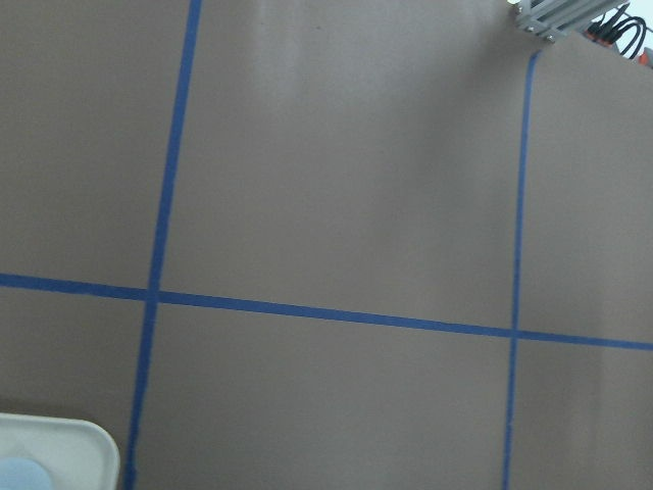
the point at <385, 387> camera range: 469 mm
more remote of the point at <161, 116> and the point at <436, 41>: the point at <436, 41>
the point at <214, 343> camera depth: 415 mm
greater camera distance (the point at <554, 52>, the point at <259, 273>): the point at <554, 52>
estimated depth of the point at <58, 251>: 378 mm
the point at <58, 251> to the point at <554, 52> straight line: 592 mm
